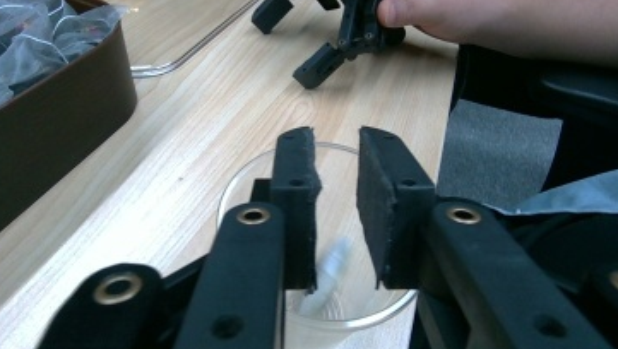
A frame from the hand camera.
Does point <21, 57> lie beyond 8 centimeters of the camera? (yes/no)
Yes.

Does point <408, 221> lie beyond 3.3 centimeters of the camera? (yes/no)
Yes.

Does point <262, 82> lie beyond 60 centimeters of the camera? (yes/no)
No.

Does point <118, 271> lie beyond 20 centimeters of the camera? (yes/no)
No.

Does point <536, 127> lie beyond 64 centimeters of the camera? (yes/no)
Yes.

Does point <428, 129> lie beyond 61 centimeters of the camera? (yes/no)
No.

